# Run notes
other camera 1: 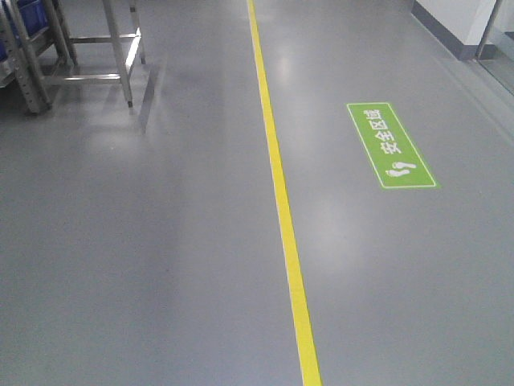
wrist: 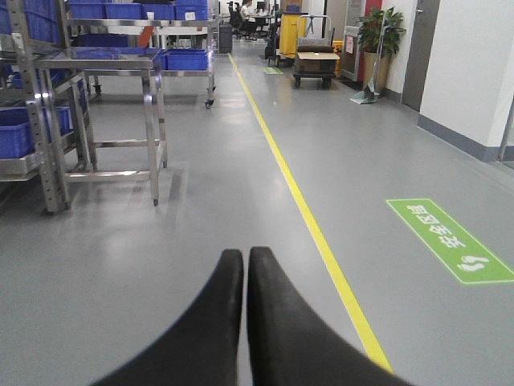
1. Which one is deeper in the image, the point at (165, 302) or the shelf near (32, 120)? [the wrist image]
The shelf near (32, 120).
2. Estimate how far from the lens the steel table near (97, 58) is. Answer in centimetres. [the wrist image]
About 199 cm.
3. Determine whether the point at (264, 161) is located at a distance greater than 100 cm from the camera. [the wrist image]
Yes.
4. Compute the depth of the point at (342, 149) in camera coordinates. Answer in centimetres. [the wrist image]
About 310 cm.
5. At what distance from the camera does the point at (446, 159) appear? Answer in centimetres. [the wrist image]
About 293 cm.
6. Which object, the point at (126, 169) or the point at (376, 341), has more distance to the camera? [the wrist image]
The point at (126, 169).
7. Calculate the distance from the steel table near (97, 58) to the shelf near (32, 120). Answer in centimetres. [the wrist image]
About 43 cm.
